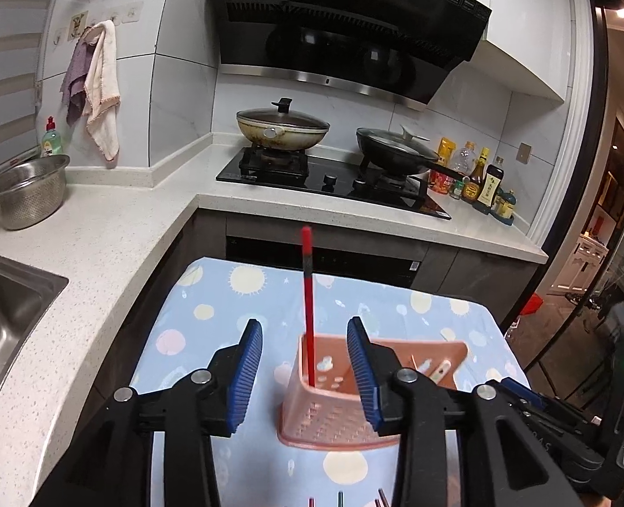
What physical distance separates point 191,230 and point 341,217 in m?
0.39

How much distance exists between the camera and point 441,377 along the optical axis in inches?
10.55

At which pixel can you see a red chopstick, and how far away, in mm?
(308, 303), 219 mm

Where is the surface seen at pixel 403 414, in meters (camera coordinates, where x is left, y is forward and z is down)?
(-0.027, 0.065, 0.046)

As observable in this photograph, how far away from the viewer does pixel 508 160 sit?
107.6 cm

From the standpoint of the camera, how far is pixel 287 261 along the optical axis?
30.56 inches

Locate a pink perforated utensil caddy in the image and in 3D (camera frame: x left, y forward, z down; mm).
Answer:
[329, 409], at (-16, 198, 129)

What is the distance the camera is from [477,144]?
1.15m

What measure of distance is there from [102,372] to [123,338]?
0.218 feet

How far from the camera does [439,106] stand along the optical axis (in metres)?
1.05

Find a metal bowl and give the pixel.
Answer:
[27, 190]

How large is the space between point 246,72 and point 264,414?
1136 millimetres

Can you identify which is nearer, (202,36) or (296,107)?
(202,36)

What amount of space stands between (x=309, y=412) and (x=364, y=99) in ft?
3.88

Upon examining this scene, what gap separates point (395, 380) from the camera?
0.07 metres

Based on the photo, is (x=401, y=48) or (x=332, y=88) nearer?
(x=401, y=48)

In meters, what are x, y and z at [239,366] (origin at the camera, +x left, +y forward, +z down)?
(0.025, 0.085, 0.039)

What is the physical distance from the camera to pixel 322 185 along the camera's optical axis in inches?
32.44

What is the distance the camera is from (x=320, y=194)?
0.77 m

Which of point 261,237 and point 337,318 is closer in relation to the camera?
point 337,318
